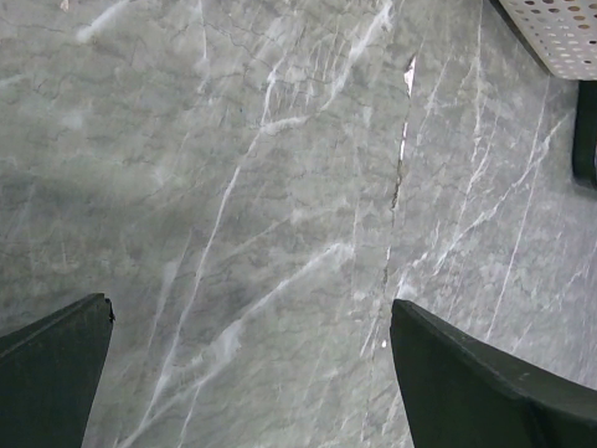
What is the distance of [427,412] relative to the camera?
11.2cm

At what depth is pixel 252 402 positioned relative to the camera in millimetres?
223

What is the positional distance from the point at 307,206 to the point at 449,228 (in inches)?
5.72

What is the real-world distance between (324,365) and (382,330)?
0.054 meters

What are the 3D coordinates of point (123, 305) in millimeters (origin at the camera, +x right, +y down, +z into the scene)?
(-65, 30, 174)

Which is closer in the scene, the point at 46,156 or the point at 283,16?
the point at 46,156

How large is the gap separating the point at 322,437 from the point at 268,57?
19.7 cm

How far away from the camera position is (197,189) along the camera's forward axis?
0.195 meters

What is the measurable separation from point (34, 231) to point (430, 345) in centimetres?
12.5

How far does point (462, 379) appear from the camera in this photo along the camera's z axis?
9.3 cm

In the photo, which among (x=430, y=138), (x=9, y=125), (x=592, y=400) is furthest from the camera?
(x=430, y=138)

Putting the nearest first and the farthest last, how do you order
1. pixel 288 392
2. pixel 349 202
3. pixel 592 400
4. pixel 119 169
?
pixel 592 400, pixel 119 169, pixel 288 392, pixel 349 202

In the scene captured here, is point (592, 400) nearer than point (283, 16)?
Yes

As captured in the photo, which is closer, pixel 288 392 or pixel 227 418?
pixel 227 418

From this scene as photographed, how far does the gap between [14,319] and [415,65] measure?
0.836ft

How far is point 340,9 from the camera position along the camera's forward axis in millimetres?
250

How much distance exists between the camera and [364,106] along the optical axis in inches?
10.56

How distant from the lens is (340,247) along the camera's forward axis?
262 mm

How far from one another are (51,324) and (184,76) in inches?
4.44

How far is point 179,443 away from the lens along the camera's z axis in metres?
0.195

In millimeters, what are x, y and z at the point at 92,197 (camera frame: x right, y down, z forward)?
(-71, -9, 165)

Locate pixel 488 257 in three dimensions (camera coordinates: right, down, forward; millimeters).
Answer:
(151, 27, 395)

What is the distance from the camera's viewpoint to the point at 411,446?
1.084 ft
